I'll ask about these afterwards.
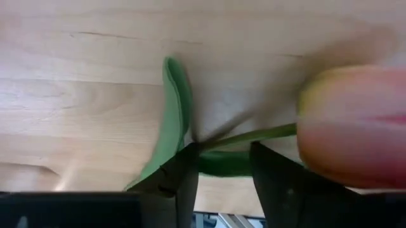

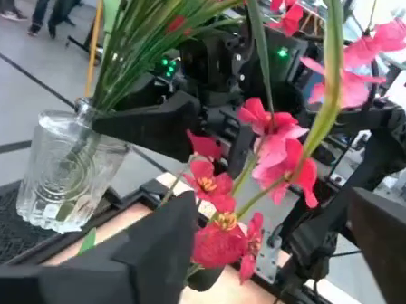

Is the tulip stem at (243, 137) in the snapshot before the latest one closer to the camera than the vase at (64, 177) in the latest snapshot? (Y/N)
Y
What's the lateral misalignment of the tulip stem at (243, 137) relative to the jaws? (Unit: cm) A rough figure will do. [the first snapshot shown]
1 cm to the right
